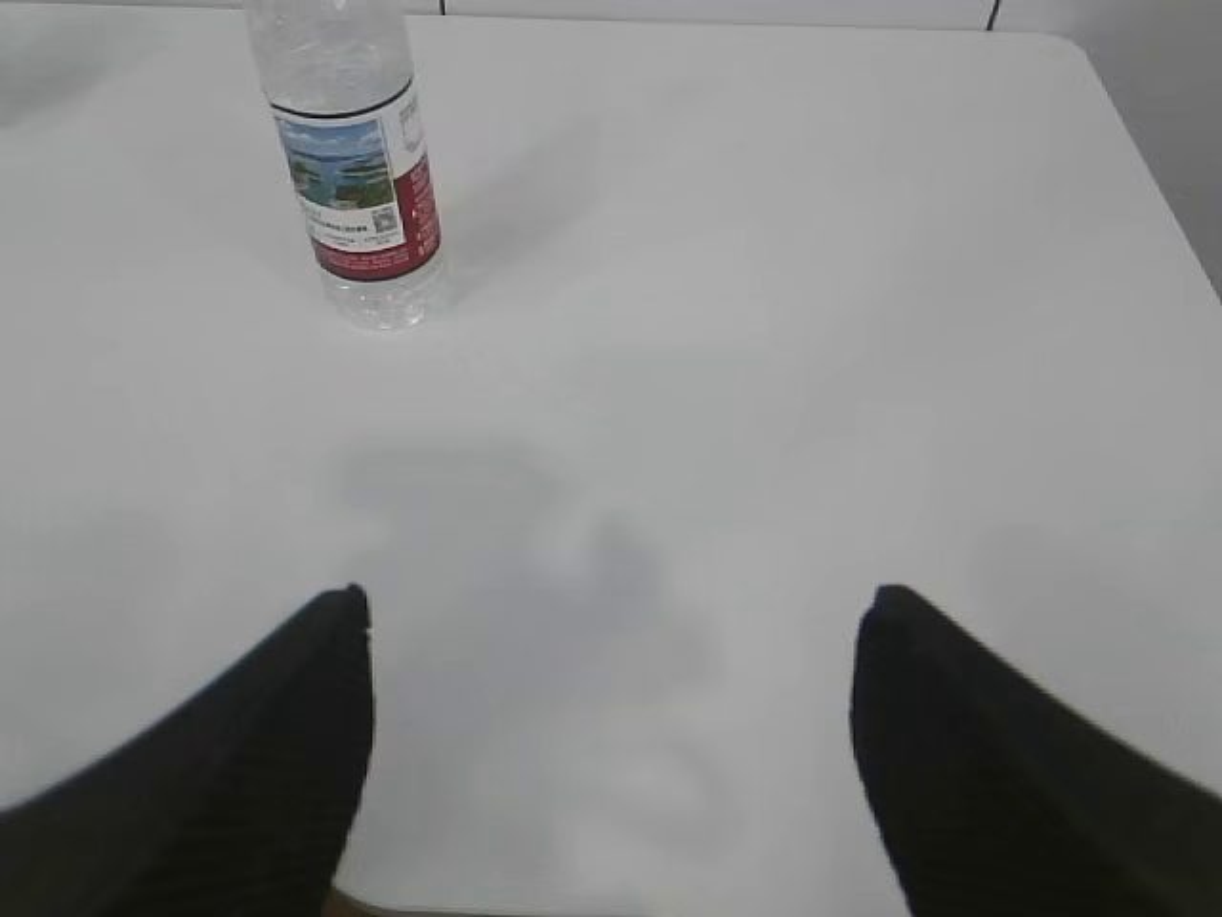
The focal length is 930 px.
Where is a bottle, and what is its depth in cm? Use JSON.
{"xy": [333, 58], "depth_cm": 37.7}
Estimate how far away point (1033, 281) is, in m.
0.515
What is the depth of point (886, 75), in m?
0.648
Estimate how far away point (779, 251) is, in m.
0.528
